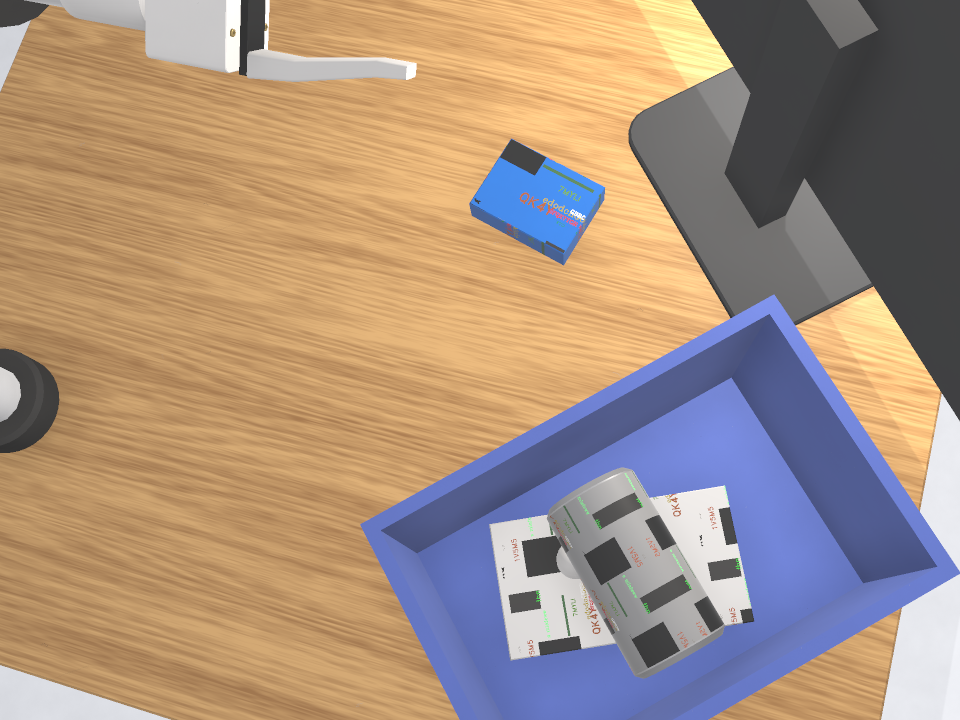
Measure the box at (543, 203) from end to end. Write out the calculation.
Physical size ≈ 9.2 cm
Edge pixels: (488, 174), (586, 227)
Size in pixels = √((586 - 488)² + (227 - 174)²) = 111 px
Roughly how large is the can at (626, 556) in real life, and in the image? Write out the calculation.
Physical size ≈ 12.0 cm
Edge pixels: (585, 485), (683, 657)
Size in pixels = √((683 - 585)² + (657 - 485)²) = 198 px
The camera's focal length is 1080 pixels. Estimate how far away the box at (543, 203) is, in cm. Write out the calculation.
Depth = focal length · physical size / size in pixels = 1080 · 9.2 / 111 = 89.5 cm
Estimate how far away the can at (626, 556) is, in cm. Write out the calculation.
Depth = focal length · physical size / size in pixels = 1080 · 12.0 / 198 = 65.5 cm
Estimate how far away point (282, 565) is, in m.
0.84
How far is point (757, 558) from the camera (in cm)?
80.7
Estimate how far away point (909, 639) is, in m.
1.49
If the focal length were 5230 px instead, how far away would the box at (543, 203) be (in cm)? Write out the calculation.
Depth = focal length · physical size / size in pixels = 5230 · 9.2 / 111 = 433.5 cm
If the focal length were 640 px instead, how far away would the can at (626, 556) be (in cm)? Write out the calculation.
Depth = focal length · physical size / size in pixels = 640 · 12.0 / 198 = 38.8 cm
